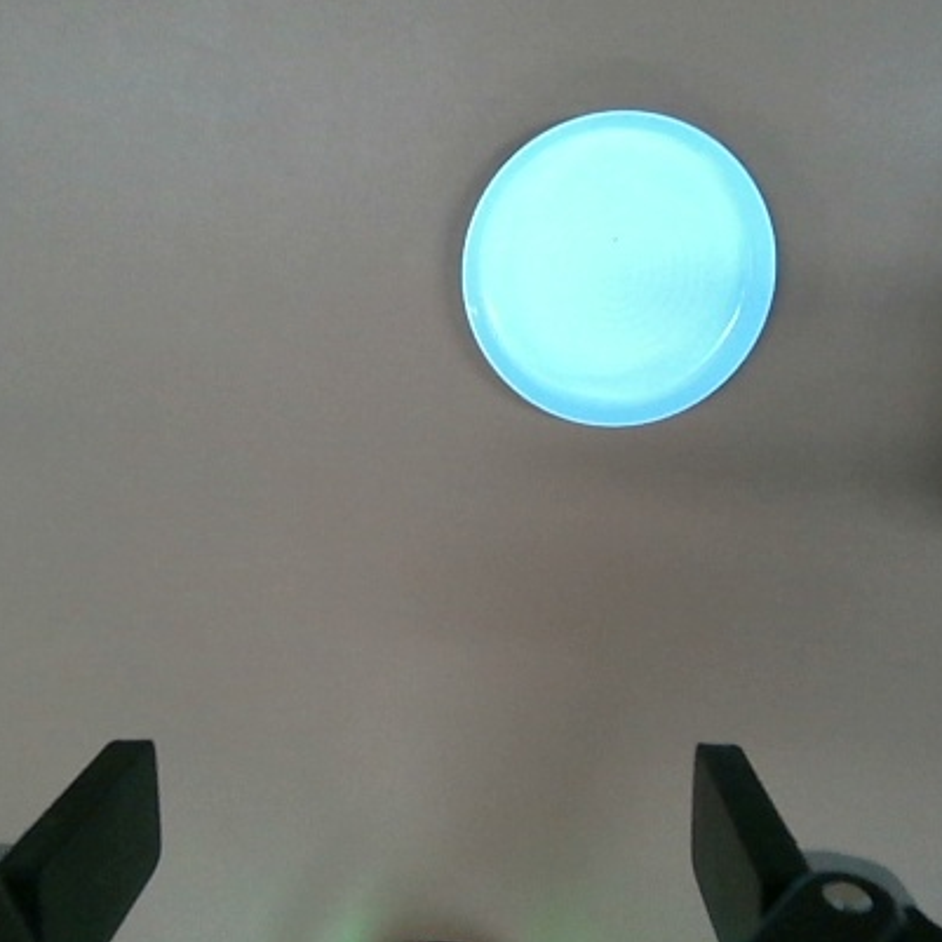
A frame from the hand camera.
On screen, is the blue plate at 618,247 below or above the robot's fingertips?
above
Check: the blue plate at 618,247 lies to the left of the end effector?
no
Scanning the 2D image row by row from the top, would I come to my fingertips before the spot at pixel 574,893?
yes
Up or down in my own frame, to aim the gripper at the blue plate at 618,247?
up
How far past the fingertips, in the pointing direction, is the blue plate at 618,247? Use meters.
0.398
